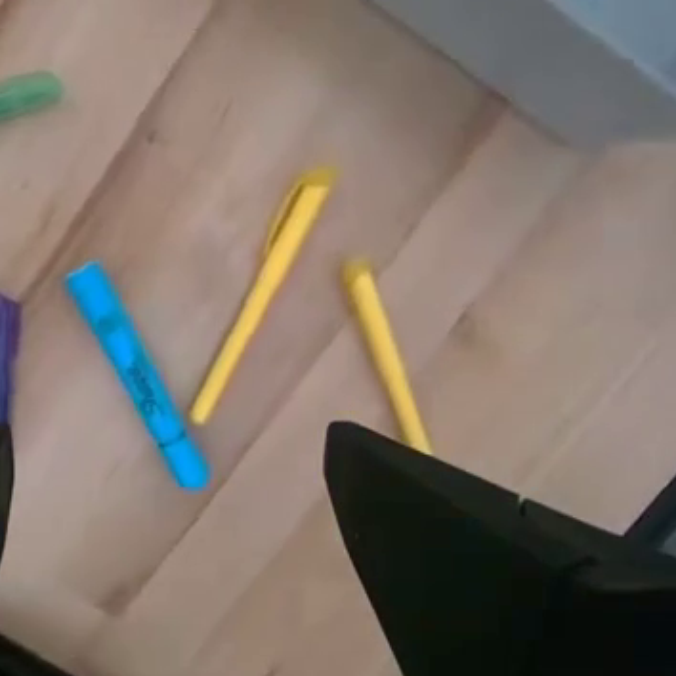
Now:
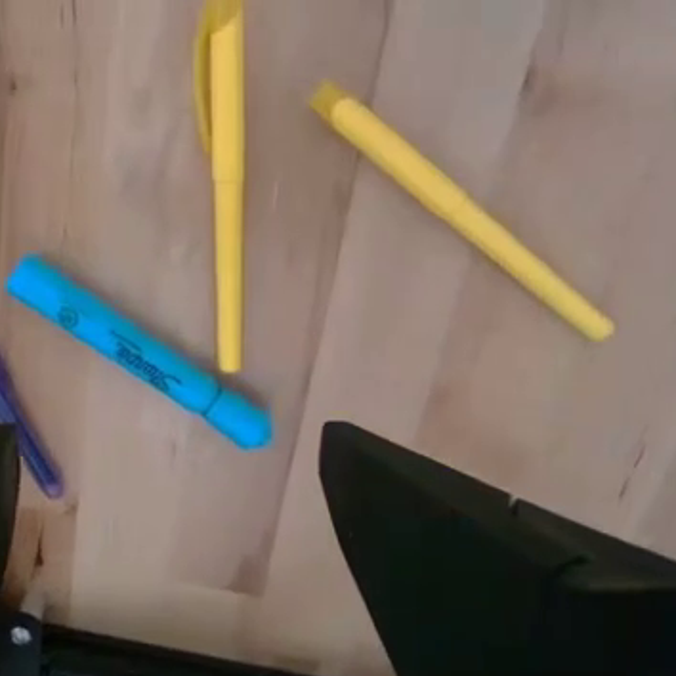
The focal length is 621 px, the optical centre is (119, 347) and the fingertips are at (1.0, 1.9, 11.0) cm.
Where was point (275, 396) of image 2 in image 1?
[218, 455]
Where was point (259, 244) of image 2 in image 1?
[262, 338]
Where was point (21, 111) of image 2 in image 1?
[146, 159]
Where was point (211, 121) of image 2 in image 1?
[276, 239]
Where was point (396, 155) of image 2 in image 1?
[377, 322]
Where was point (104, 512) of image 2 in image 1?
[30, 494]
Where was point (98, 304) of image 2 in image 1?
[131, 325]
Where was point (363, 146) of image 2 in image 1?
[360, 306]
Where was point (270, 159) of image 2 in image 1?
[297, 285]
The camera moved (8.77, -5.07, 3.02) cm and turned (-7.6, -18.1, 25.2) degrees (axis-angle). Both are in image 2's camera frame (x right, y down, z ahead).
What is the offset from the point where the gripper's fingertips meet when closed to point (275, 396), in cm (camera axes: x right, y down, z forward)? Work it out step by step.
Match in image 1: (218, 455)
Lens distortion: small
Corrected for the turn = (218, 455) rotated by (7.6, 18.1, -25.2) degrees = (453, 277)
Parallax in x = 453 - 275 = 178 px
Pixels from centre = 453 - 119 = 334 px
Depth = (focal length * move right - pixels from centre * move ahead) / parallax = (621 * 8.77 - 334 * 3.02) / 178 = (5446.17 - 1008.68) / 178 = 4437.49 / 178 = 24.9 cm
Right of the camera = (x - centre x) * depth / focal length = (275 - 119) * 24.9 / 621 = 6.3 cm
Down from the camera = (y - centre y) * depth / focal length = (396 - 347) * 24.9 / 621 = 2.0 cm
From the fingertips = (right, down, depth) - fingertips = (6.3, 2.0, 24.9) - (1.0, 1.9, 11.0) = (5.3, 0.1, 13.9) cm
If I closed now, would that point be between the fingertips? no
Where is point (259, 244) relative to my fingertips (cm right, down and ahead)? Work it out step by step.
Match in image 1: (262, 338)
Lens distortion: small
Corrected for the turn = (262, 338) rotated by (7.6, 18.1, -25.2) degrees = (450, 133)
Parallax in x = 450 - 259 = 191 px
Pixels from centre = 450 - 119 = 331 px
Depth = (focal length * move right - pixels from centre * move ahead) / parallax = (621 * 8.77 - 331 * 3.02) / 191 = (5446.17 - 999.62) / 191 = 4446.55 / 191 = 23.3 cm
Right of the camera = (x - centre x) * depth / focal length = (259 - 119) * 23.3 / 621 = 5.3 cm
Down from the camera = (y - centre y) * depth / focal length = (244 - 347) * 23.3 / 621 = -3.9 cm
From the fingertips = (right, down, depth) - fingertips = (5.3, -3.9, 23.3) - (1.0, 1.9, 11.0) = (4.3, -5.8, 12.3) cm
If I closed now, would that point be between the fingertips? no
